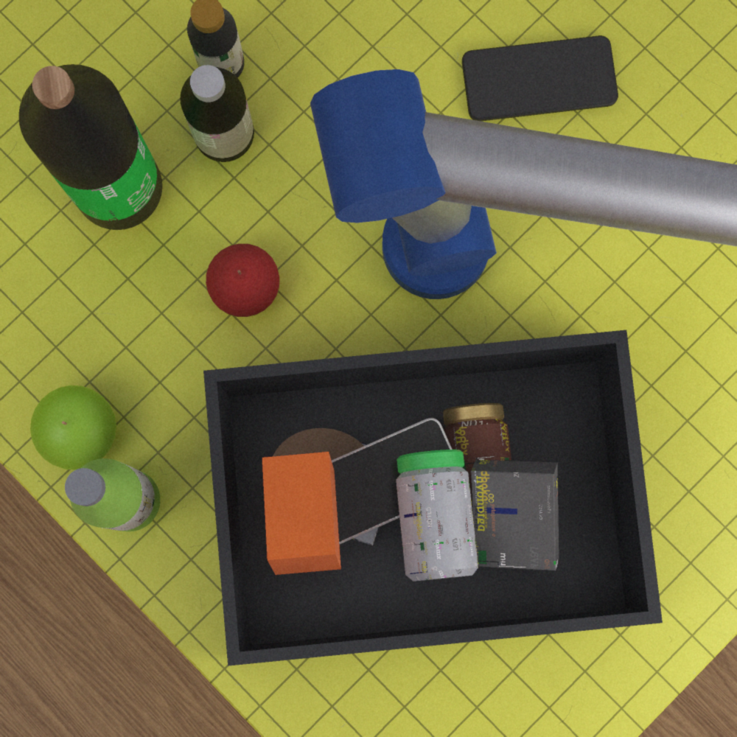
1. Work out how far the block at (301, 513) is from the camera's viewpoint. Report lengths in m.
1.3 m
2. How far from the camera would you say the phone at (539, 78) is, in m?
1.5 m
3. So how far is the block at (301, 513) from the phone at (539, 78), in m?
0.5 m
